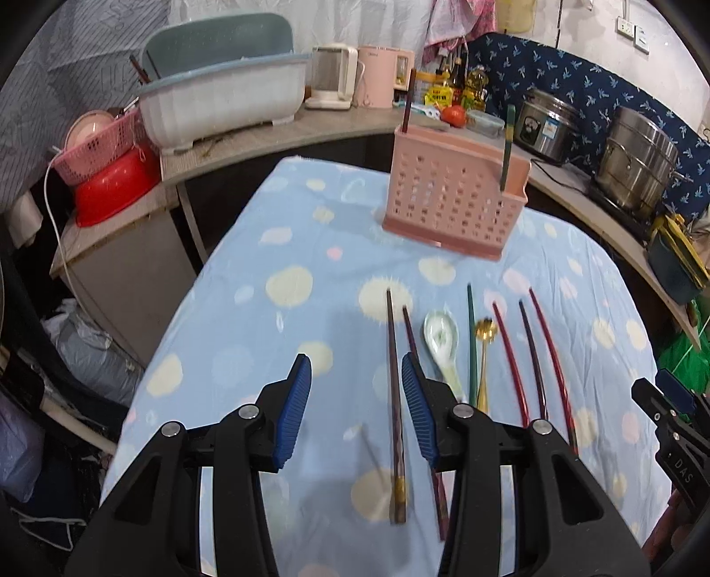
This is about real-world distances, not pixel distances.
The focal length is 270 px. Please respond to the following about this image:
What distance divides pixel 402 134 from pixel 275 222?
0.693 feet

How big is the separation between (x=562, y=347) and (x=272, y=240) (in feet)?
1.322

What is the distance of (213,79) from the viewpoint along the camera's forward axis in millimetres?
367

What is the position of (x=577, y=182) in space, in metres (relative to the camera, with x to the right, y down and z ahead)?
(0.812, -0.386, 0.695)

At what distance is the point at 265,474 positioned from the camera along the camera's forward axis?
6.58 inches

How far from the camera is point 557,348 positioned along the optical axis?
26.5 cm

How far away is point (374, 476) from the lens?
177 mm

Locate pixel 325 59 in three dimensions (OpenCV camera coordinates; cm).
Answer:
(-9.5, -71.6, 62.8)

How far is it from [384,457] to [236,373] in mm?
148

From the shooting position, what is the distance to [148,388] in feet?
0.635

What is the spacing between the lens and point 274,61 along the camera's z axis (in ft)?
1.355

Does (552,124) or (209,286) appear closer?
(209,286)

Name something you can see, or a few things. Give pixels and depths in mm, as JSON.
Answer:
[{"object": "brown chopstick", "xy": [394, 408], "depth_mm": 219}]

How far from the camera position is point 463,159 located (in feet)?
0.905

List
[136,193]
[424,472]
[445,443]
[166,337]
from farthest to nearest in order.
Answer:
1. [136,193]
2. [166,337]
3. [424,472]
4. [445,443]

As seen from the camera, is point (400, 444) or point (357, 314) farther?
point (357, 314)

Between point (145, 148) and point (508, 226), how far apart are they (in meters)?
0.782

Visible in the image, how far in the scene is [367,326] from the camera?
0.276 m
